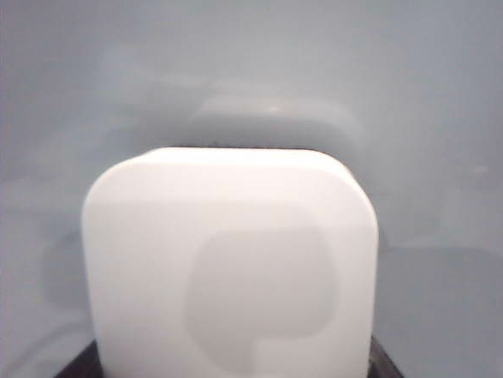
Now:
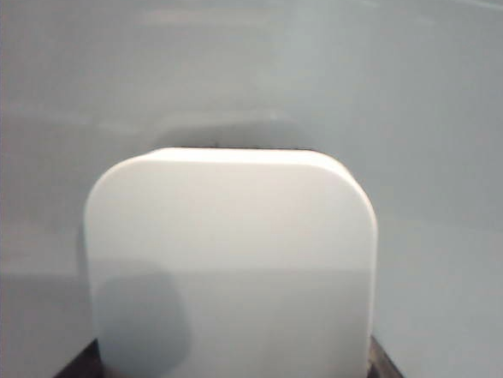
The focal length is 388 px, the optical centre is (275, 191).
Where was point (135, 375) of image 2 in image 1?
moved
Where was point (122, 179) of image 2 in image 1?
moved
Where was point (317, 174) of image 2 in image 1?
moved
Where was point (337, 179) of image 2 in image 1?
moved
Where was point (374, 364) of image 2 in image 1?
on the gripper
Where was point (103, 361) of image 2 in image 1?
on the gripper
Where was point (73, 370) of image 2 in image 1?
on the gripper
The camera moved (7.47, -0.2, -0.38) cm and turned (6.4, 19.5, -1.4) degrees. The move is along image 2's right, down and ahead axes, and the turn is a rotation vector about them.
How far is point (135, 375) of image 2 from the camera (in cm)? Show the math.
In image 1: it moved, so can't triangulate
Depth by eye ≈ 8.9 cm
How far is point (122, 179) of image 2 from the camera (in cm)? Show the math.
In image 1: it moved, so can't triangulate
Depth by eye ≈ 7.8 cm
